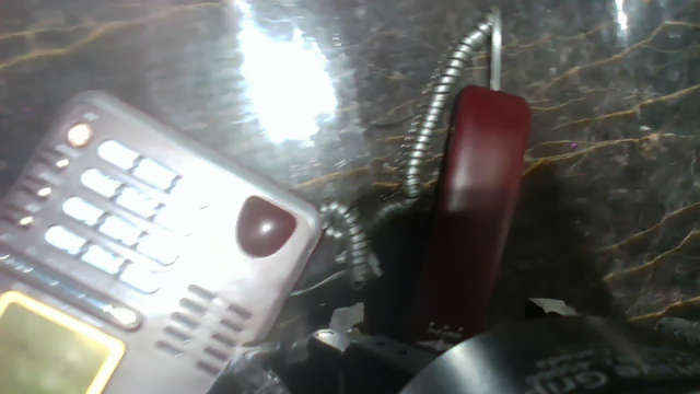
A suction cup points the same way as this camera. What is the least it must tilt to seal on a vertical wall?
About 82°
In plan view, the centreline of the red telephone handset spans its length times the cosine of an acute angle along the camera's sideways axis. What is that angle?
About 77°
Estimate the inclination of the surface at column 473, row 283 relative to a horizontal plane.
About 2°
